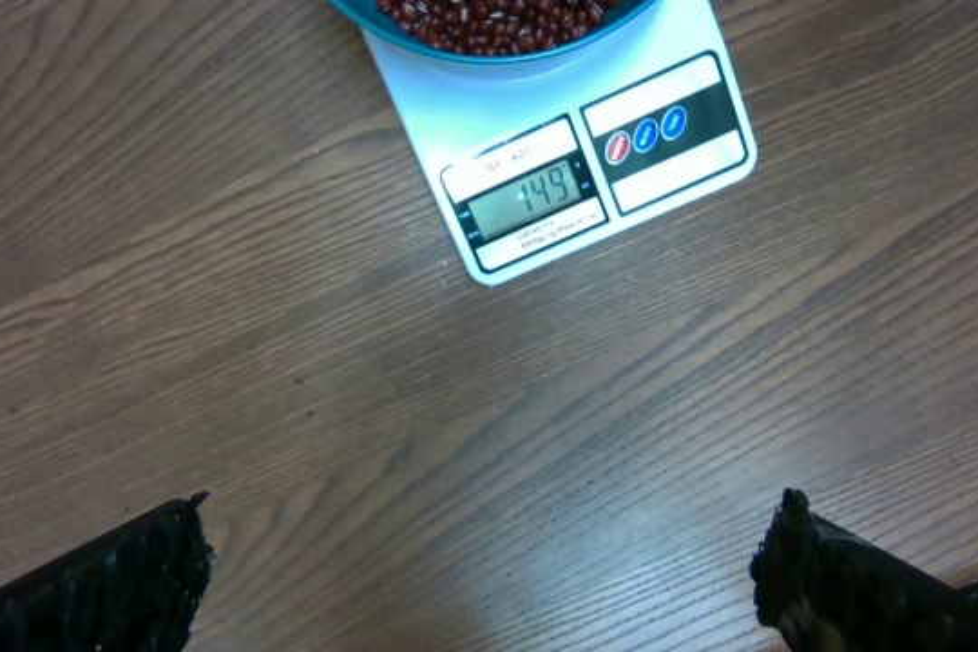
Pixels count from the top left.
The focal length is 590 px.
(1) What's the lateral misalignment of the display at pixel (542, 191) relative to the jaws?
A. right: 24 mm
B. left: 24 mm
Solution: A
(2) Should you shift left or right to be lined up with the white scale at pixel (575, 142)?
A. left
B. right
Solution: B
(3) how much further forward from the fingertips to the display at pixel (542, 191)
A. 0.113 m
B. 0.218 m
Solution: B
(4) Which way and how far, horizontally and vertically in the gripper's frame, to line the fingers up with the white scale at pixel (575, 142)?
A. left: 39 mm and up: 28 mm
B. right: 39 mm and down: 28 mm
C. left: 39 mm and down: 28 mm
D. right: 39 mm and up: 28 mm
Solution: D
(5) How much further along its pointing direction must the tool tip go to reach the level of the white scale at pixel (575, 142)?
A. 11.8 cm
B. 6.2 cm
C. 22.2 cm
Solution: C
